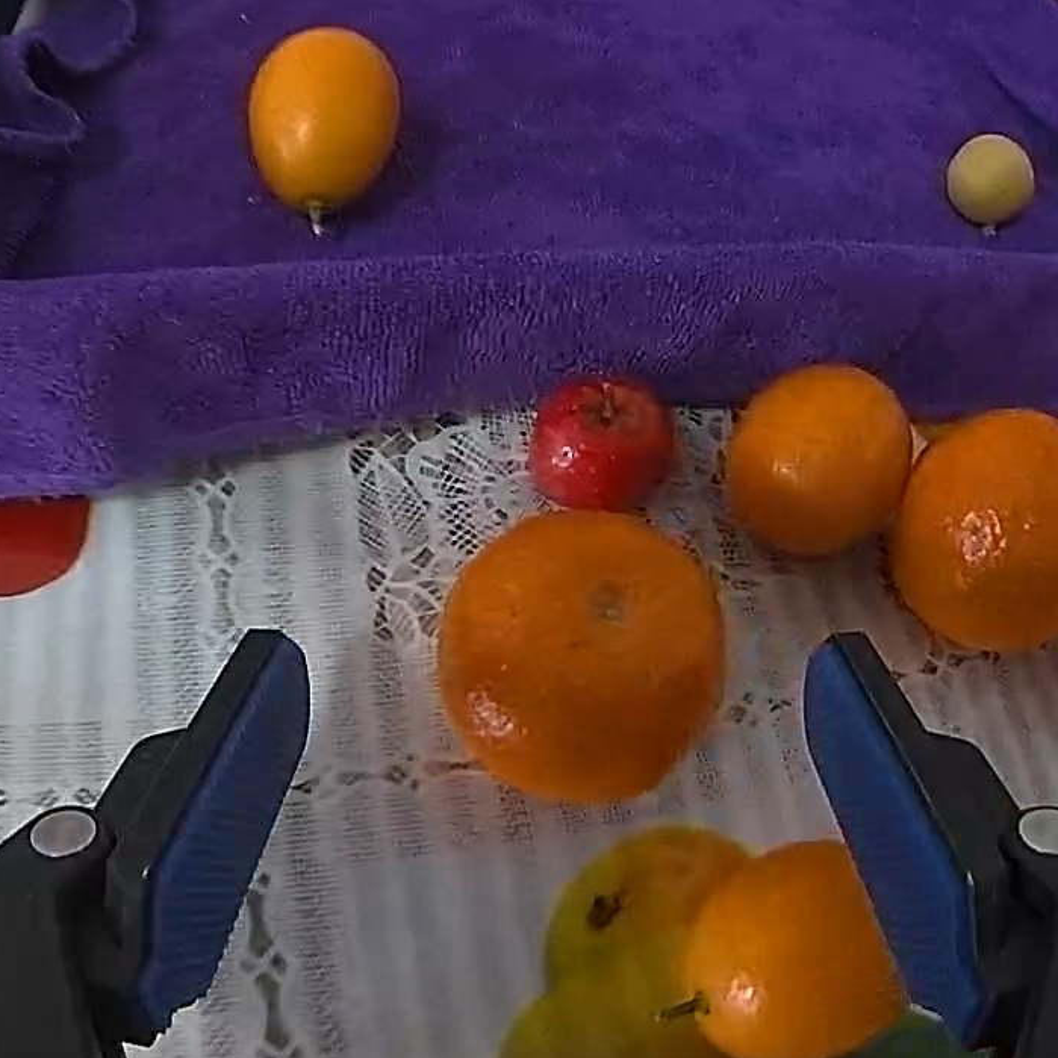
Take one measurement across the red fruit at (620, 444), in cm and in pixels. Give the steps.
Physical span ≈ 2.4 cm
Opposite edges: (532, 444), (674, 444)
Span in the image = 674 − 532 = 142 px
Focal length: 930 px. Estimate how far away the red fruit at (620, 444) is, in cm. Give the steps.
Depth = focal length × physical span ÷ span in the image = 930 × 2.4 ÷ 142 = 15.7 cm
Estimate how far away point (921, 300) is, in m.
0.165
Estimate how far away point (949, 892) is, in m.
0.068
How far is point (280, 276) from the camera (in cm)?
13.2
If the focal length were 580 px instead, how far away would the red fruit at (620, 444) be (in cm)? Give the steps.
Depth = focal length × physical span ÷ span in the image = 580 × 2.4 ÷ 142 = 9.8 cm
